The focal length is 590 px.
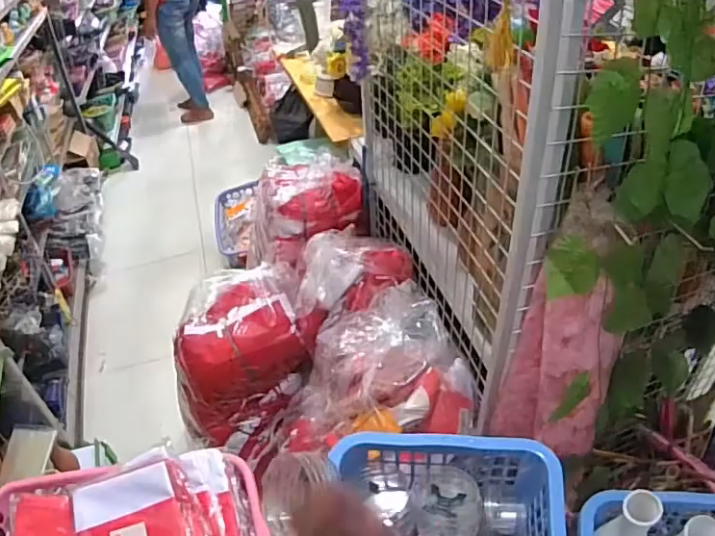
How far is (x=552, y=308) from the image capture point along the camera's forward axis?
80.3 centimetres

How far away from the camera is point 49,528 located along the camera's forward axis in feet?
2.454

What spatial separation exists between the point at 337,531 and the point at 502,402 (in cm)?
63.5

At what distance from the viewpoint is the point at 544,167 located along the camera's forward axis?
2.437 ft

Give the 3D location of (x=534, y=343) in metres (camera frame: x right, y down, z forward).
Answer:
(0.281, 0.119, 0.900)

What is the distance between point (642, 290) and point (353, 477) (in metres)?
0.493

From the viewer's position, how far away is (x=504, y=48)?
0.779m

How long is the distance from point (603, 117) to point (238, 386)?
109.1cm

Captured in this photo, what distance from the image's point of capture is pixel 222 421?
4.870ft

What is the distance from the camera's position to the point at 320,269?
134.4cm

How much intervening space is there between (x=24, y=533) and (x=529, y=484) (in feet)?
2.515

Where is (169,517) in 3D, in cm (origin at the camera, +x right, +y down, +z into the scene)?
(-25.7, 33.7, 72.2)

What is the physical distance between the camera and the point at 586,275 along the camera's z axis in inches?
29.67

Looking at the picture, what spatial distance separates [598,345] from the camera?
813 millimetres

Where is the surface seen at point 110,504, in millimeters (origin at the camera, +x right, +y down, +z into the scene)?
(-354, 333, 739)

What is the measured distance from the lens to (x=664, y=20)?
56.9 cm
